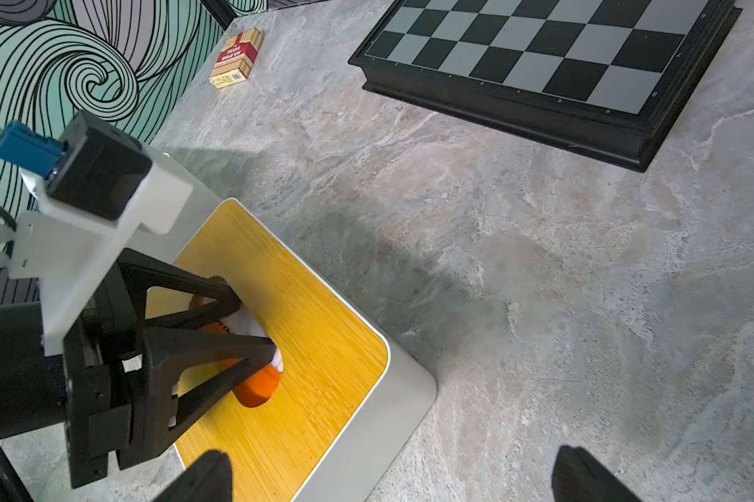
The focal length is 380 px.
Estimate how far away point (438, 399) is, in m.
0.27
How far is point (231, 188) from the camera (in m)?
0.46
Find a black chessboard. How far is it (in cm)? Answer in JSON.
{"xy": [562, 51], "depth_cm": 30.0}
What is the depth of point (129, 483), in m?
0.35
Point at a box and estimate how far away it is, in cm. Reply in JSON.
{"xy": [233, 67], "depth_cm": 57.7}
